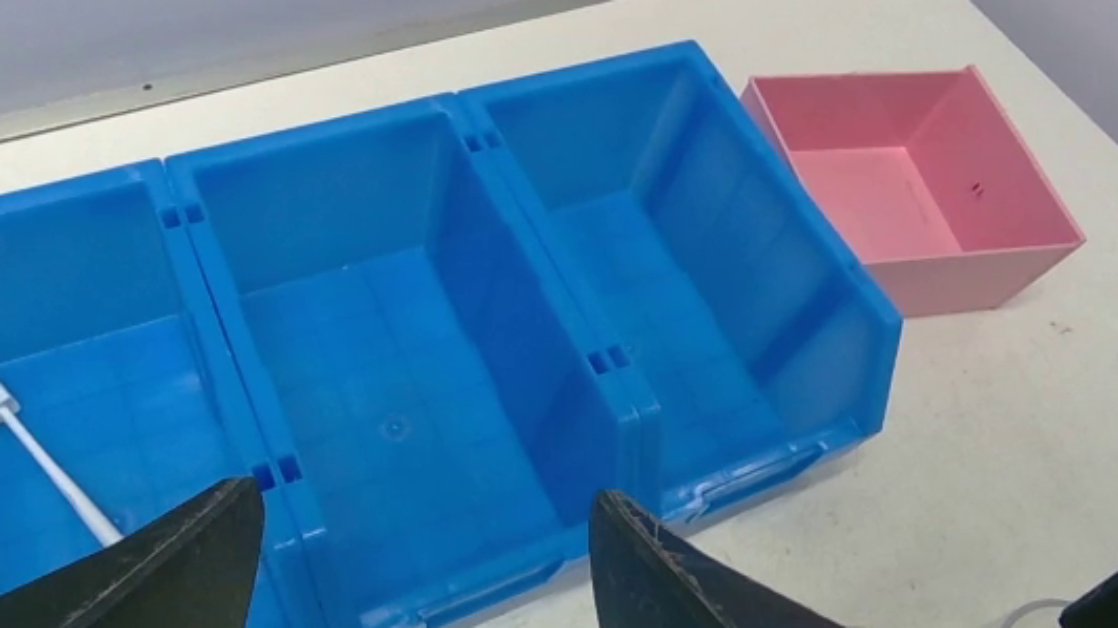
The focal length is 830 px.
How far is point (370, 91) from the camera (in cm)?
58.0
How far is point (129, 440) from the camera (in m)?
0.44
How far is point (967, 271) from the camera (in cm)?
49.3
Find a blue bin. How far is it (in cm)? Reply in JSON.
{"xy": [446, 419], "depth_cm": 46.5}
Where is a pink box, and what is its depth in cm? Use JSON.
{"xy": [913, 162], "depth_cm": 60.1}
